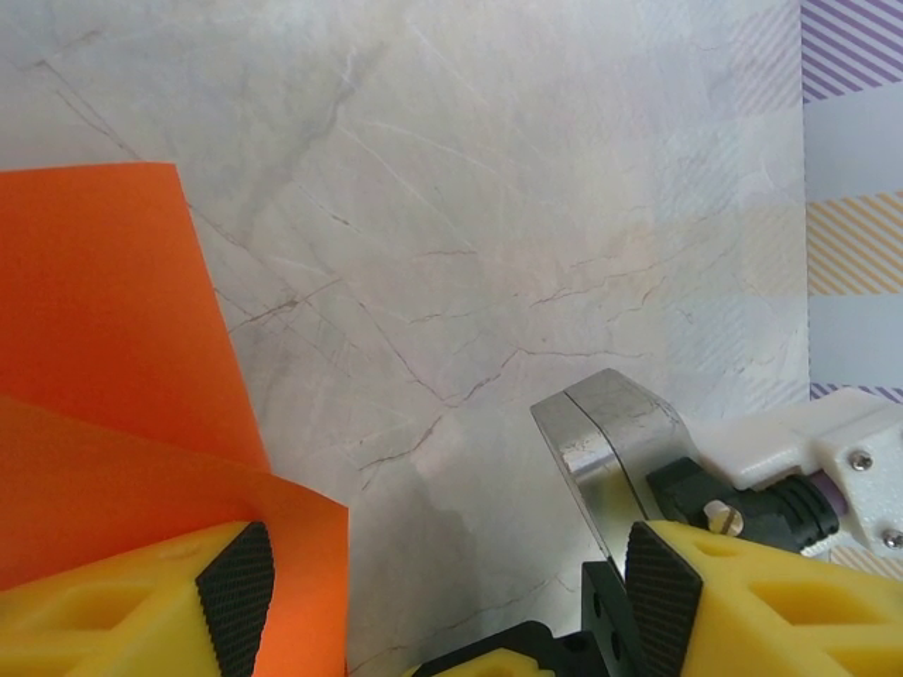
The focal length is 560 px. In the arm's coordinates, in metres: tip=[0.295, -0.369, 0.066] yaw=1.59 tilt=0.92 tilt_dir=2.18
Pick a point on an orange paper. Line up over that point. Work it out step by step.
Orange paper: at (133, 450)
Where the gripper would land: (330, 511)
Offset right in the image: about -0.040 m
Offset up in the image: about 0.019 m
Image right, in the arm's axes = (cos(yaw), sin(yaw)) = (cos(1.59), sin(1.59)) = (-0.019, 1.000)
Image up, in the arm's axes = (-sin(yaw), cos(yaw)) = (-1.000, -0.019)
Move = offset right * image right + offset up * image up = -0.040 * (-0.019, 1.000) + 0.019 * (-1.000, -0.019) = (-0.018, -0.040) m
New position = tip + move = (0.295, -0.369) + (-0.018, -0.040) = (0.277, -0.409) m
Distance to move = sqrt((-0.018)^2 + (-0.040)^2) = 0.044 m
Lined up already (within 0.02 m)? 0.044 >= 0.02, so no
